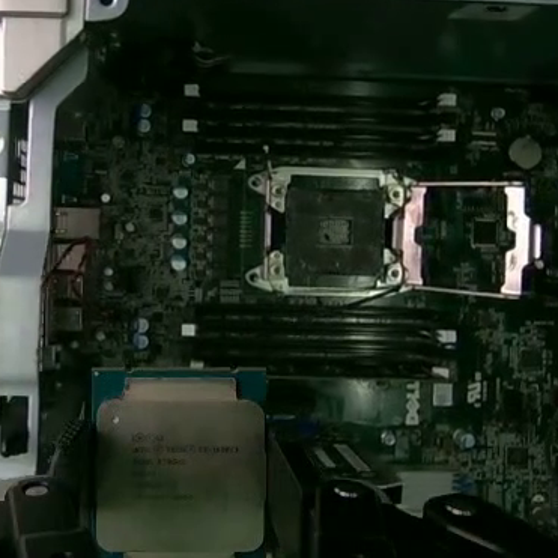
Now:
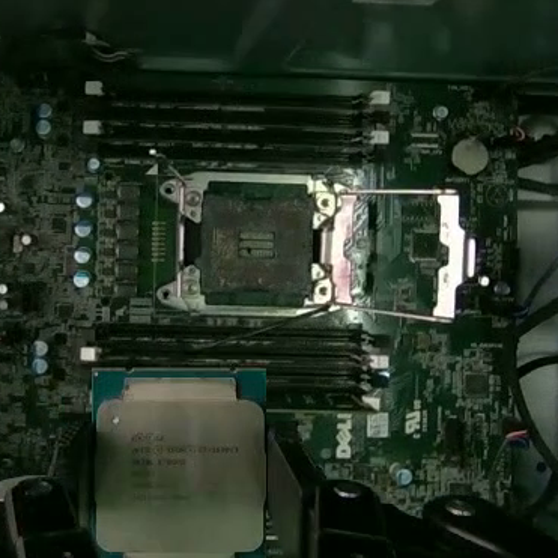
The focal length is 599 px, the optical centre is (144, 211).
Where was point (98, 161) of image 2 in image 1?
[194, 156]
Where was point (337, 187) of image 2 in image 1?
[406, 180]
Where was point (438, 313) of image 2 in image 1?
[506, 291]
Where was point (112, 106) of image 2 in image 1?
[204, 106]
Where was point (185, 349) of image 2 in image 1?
[270, 327]
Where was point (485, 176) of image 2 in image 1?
[538, 171]
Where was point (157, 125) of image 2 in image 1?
[244, 124]
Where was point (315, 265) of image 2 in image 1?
[386, 250]
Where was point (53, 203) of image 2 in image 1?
[150, 195]
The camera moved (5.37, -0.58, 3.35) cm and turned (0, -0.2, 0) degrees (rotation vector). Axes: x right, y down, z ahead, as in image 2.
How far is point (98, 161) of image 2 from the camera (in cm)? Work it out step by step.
Match in image 1: (194, 156)
Lens distortion: small
With the camera's turn undone = (194, 156) rotated by (0, 0.2, 0) degrees = (196, 156)
Parallax in x = 196 - 98 = 98 px
Pixels from centre = 196 - 144 = 52 px
Depth = (focal length · move right - pixels from centre · move ahead) / parallax = (599 · 5.37 - 52 · 3.35) / 98 = (3216.63 - 174.2) / 98 = 3042.43 / 98 = 31.0 cm
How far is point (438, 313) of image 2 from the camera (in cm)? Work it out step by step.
Match in image 1: (506, 291)
Lens distortion: small
With the camera's turn undone = (506, 291) rotated by (0, 0.2, 0) degrees = (509, 291)
Parallax in x = 509 - 438 = 71 px
Pixels from centre = 509 - 144 = 365 px
Depth = (focal length · move right - pixels from centre · move ahead) / parallax = (599 · 5.37 - 365 · 3.35) / 71 = (3216.63 - 1222.75) / 71 = 1993.88 / 71 = 28.1 cm
